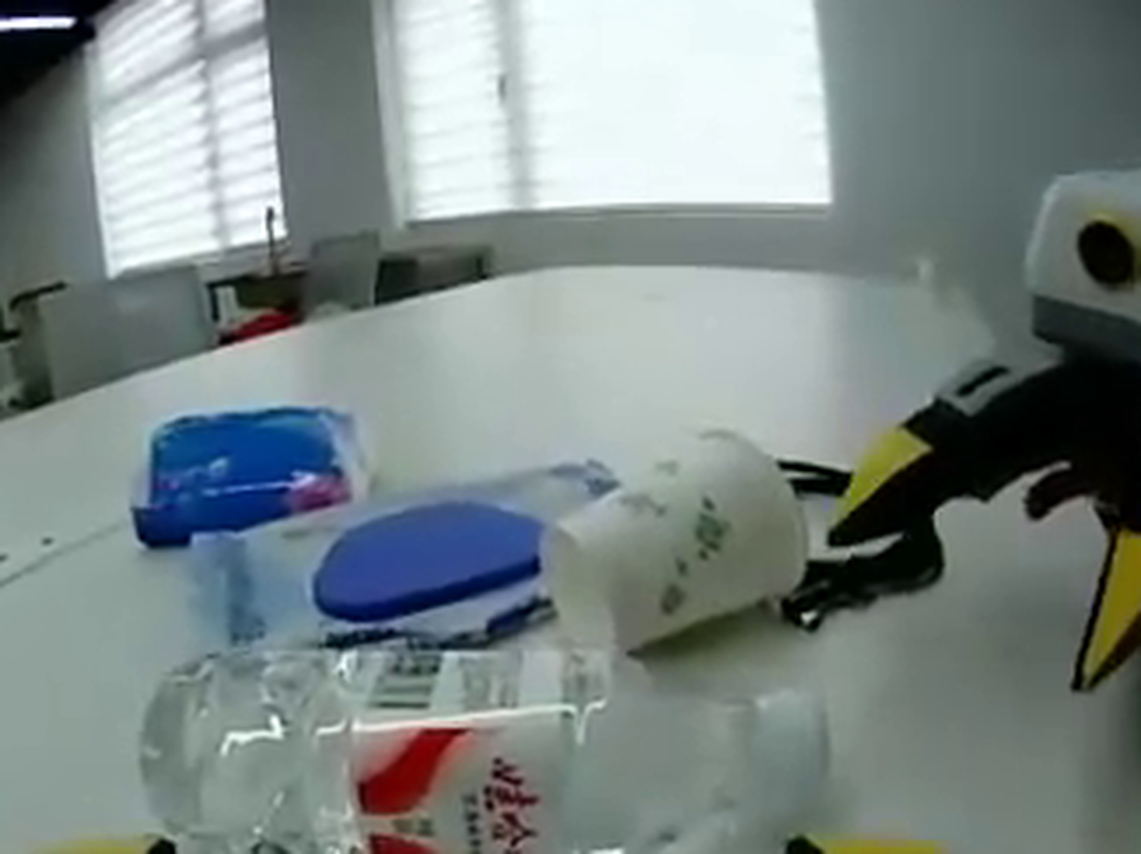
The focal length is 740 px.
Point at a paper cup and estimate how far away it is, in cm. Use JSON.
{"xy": [705, 540], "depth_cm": 25.2}
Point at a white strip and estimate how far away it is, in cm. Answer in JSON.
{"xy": [12, 26], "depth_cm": 293.5}
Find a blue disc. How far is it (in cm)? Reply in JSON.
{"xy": [425, 558], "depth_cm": 33.1}
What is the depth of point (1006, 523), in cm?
33.2
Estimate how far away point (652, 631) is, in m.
0.257
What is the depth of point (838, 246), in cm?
203.7
